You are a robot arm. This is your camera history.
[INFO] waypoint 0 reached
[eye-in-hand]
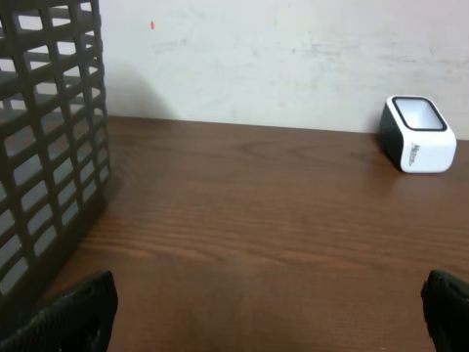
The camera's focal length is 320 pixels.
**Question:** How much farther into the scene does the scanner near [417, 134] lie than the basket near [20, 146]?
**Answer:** around 21.2cm

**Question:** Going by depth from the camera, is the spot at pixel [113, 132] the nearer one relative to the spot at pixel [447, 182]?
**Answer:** nope

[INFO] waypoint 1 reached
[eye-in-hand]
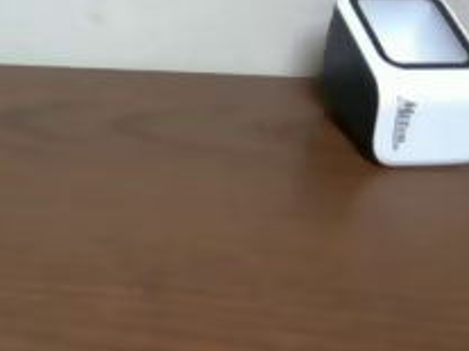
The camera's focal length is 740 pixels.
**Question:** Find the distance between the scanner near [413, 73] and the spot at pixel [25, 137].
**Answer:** around 25.4cm

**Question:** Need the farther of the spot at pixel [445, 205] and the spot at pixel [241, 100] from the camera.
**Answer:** the spot at pixel [241, 100]

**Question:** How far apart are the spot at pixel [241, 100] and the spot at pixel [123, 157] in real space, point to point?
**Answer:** around 13.7cm

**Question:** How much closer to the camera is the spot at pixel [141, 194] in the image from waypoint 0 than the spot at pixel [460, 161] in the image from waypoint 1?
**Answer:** 11.8cm

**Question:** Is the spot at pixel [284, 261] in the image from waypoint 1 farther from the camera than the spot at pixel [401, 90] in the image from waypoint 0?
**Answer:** nope

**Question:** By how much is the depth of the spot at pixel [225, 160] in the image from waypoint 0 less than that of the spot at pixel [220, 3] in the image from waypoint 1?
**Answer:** 9.4cm

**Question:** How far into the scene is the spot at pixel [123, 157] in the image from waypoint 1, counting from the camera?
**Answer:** around 48.5cm

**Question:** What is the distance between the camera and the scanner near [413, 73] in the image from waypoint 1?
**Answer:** around 49.8cm

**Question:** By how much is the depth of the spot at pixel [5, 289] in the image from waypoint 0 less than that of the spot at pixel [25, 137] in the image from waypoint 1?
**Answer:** 25.3cm

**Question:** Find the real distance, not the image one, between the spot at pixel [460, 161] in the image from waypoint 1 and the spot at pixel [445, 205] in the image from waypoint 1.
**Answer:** around 4.8cm

